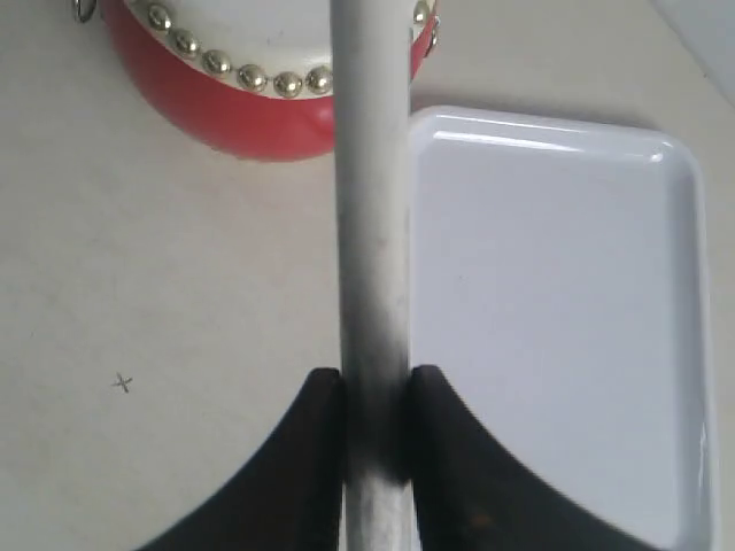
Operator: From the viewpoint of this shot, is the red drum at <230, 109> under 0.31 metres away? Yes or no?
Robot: Yes.
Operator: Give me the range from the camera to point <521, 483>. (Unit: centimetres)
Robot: Somewhere near 7.5 centimetres.
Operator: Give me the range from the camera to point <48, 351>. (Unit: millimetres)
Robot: It's about 259 millimetres away.
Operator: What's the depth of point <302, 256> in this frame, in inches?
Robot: The camera is 11.5 inches from point <302, 256>.
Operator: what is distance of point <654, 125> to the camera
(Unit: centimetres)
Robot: About 35.5 centimetres from the camera.
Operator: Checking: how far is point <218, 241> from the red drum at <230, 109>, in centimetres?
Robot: Looks like 8.6 centimetres.
